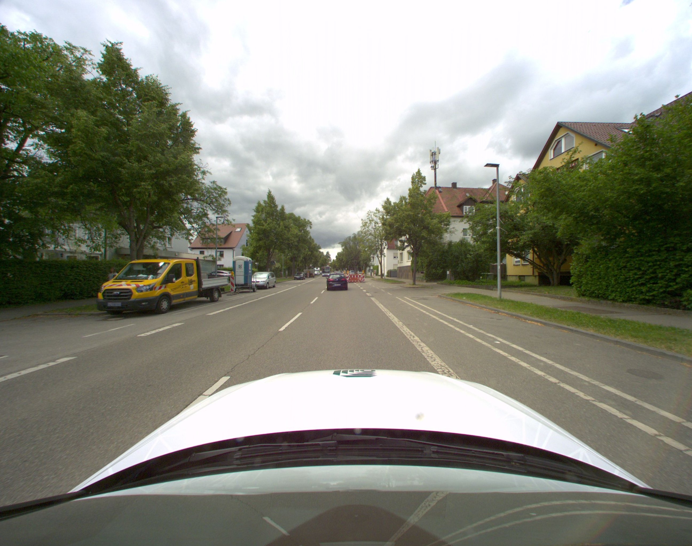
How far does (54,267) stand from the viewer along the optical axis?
12.5 m

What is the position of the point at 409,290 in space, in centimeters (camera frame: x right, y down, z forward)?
(443, 143, 1946)

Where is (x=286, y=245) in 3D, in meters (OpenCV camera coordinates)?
(-9.25, -3.63, 36.91)

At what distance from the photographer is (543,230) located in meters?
15.7

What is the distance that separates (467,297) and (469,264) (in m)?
10.1

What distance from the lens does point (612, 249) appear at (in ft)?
30.1

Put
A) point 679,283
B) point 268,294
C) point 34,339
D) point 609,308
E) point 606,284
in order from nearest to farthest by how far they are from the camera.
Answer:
point 34,339 < point 679,283 < point 609,308 < point 606,284 < point 268,294

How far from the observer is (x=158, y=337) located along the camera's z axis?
6.20m

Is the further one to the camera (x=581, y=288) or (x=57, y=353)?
(x=581, y=288)

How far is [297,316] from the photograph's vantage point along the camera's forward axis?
356 inches

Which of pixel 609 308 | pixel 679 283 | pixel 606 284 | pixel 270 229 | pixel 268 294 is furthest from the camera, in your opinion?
pixel 270 229

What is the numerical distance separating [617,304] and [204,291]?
58.4ft

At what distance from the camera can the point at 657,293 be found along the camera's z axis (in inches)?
316

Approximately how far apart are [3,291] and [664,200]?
23.5 meters

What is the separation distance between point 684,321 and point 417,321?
21.7 ft

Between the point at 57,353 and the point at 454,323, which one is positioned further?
the point at 454,323

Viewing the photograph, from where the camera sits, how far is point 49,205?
11.3m

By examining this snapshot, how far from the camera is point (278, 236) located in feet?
111

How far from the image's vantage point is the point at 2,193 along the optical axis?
33.7ft

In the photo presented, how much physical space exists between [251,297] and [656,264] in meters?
17.6

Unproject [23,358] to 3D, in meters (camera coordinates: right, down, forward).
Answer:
(-6.17, 1.61, 4.87)

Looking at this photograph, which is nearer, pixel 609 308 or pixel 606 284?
pixel 609 308

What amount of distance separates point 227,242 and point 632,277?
5939 cm
